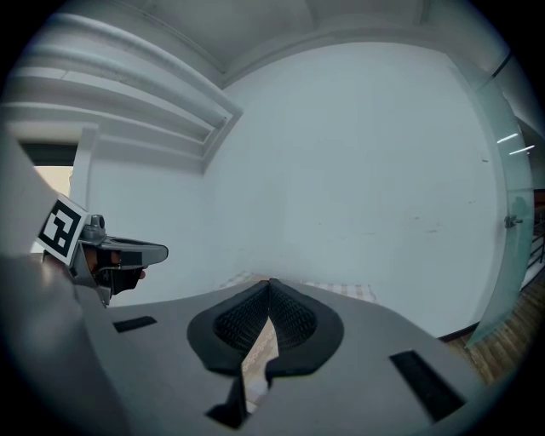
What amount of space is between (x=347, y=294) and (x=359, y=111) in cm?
99.5

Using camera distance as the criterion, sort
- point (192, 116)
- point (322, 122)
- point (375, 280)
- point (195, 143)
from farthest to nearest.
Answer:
1. point (195, 143)
2. point (192, 116)
3. point (322, 122)
4. point (375, 280)

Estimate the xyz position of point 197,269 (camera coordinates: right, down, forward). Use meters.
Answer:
(-0.652, 0.471, 1.004)

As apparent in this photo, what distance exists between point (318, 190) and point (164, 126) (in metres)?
1.31

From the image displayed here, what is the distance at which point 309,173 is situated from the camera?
0.71 meters

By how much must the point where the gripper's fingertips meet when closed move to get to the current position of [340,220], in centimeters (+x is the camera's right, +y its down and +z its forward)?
(38.0, -2.8, 54.7)

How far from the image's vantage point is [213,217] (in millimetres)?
1083

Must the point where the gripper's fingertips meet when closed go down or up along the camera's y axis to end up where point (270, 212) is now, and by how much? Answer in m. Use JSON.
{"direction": "up", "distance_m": 0.079}

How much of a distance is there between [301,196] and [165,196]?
3.287ft

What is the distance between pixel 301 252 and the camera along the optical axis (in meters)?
0.75

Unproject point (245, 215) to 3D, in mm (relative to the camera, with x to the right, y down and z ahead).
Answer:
(-188, -10, 921)

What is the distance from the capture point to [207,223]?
1.12 meters

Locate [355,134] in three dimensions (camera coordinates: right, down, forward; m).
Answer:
(0.473, -0.460, 0.580)

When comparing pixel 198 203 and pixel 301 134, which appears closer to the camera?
pixel 301 134

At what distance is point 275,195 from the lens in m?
0.81

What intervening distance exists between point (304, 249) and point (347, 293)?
0.33 metres

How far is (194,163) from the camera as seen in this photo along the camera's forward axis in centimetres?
107.2

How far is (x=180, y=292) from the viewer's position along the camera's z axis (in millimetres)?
822

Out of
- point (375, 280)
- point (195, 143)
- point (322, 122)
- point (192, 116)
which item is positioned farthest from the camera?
point (195, 143)

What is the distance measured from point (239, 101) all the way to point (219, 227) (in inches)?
45.04

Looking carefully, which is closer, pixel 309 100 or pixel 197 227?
pixel 309 100

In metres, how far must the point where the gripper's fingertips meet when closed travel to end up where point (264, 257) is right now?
0.79

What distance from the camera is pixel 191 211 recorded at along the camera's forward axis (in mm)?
1017

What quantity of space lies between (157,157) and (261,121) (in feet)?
2.80

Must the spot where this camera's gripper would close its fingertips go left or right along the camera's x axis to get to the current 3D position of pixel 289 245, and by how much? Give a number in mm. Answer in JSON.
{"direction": "right", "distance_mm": 120}

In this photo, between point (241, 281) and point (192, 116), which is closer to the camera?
point (241, 281)

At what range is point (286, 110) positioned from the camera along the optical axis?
0.74 meters
